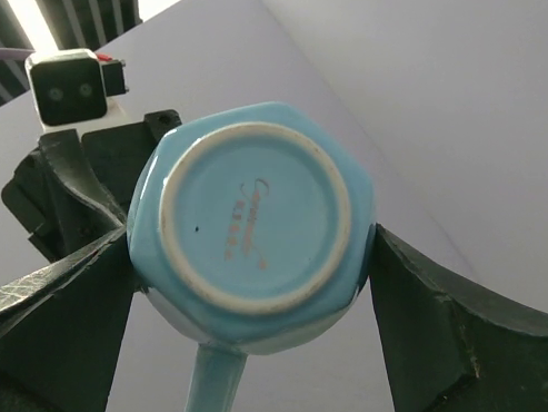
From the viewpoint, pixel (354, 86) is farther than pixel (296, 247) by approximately 27 inches.
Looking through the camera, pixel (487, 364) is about 3 inches away.
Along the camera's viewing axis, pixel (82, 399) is 4 inches out.
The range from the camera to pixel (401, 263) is 4 inches.
